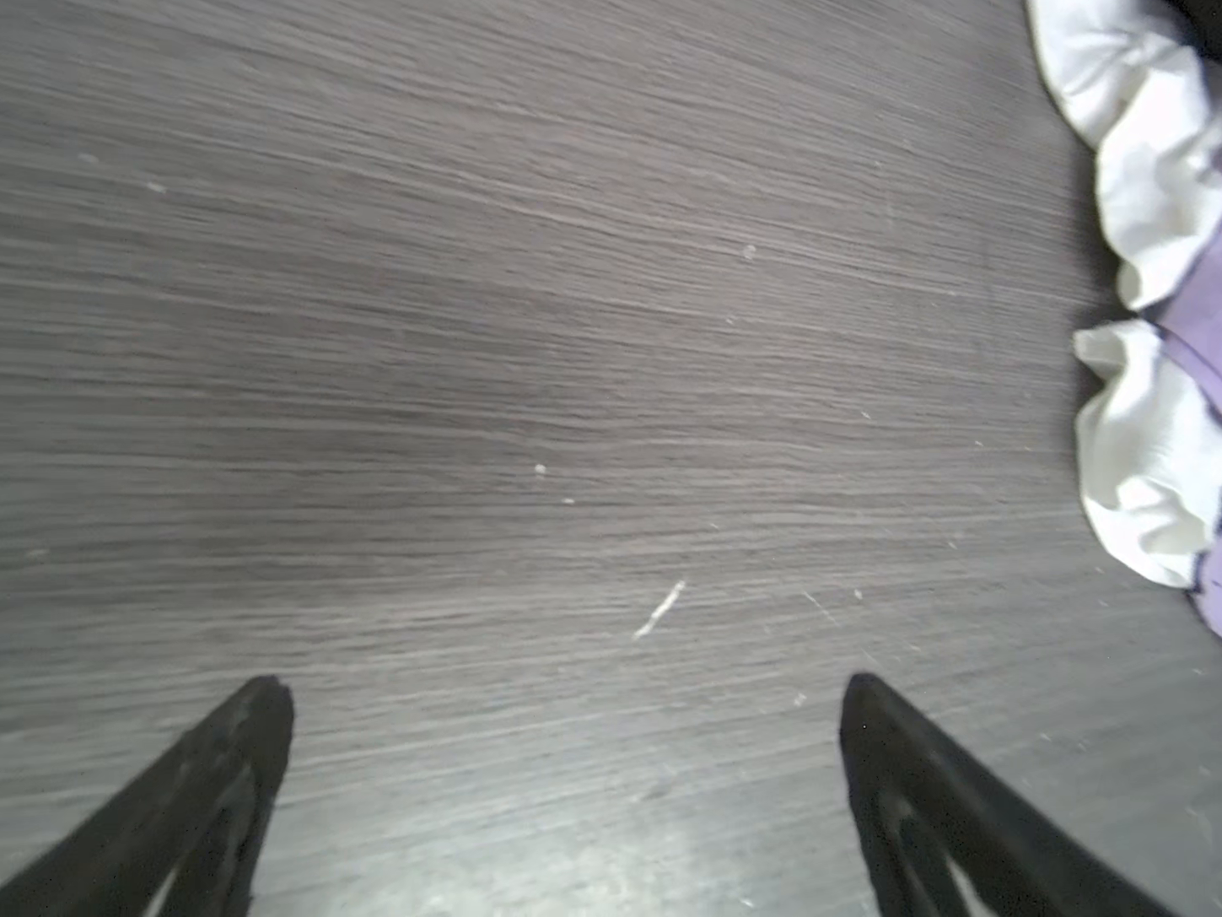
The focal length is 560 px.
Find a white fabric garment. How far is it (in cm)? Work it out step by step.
Pixel: (1157, 455)
Edge pixels: (1152, 326), (1169, 585)
Apparent size = √((1169 - 1152)² + (585 - 326)²) = 260 px
Physical size ≈ 11.9 cm
Distance = focal length · physical size / apparent size = 560 · 11.9 / 260 = 25.6 cm
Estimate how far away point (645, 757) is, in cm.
16.6
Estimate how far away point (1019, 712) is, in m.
0.23
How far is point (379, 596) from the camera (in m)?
0.15
